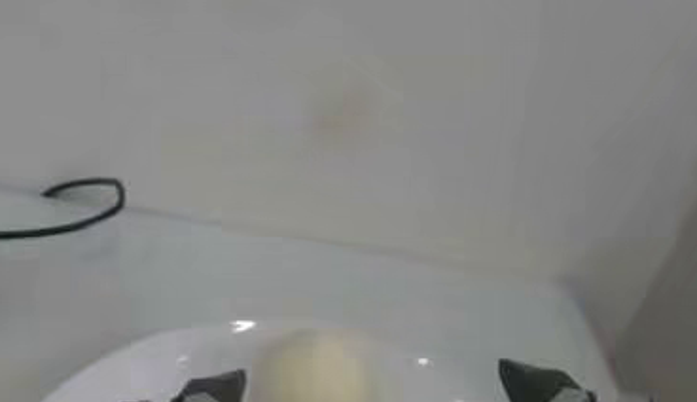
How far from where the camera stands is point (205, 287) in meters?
0.582

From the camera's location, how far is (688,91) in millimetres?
586

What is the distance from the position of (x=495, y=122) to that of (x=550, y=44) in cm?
8.6

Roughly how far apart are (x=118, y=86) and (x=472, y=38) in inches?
13.95

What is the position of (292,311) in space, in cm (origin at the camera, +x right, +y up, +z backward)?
(-5.1, -10.2, -57.0)

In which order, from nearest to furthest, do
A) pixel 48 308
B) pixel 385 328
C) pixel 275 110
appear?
pixel 48 308 < pixel 385 328 < pixel 275 110

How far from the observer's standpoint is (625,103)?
59.4cm

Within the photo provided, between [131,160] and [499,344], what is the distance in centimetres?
42.1

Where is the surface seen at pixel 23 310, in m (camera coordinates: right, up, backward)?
(-0.266, -0.089, -0.503)

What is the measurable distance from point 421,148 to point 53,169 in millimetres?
397

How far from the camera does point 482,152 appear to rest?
0.624m

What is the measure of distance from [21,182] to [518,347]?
1.829 feet

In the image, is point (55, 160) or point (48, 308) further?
point (55, 160)

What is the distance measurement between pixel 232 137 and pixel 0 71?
252 millimetres

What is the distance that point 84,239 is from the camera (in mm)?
623

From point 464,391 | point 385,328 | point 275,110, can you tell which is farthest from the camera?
point 275,110

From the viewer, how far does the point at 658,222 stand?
63.1 centimetres

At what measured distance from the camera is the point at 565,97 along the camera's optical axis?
1.963ft

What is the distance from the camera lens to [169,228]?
0.675 meters

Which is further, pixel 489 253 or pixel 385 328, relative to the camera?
pixel 489 253

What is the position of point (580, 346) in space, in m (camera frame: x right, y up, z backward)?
(0.230, -0.144, -0.612)

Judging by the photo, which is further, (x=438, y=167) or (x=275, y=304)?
(x=438, y=167)

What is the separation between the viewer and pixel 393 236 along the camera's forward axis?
663 millimetres
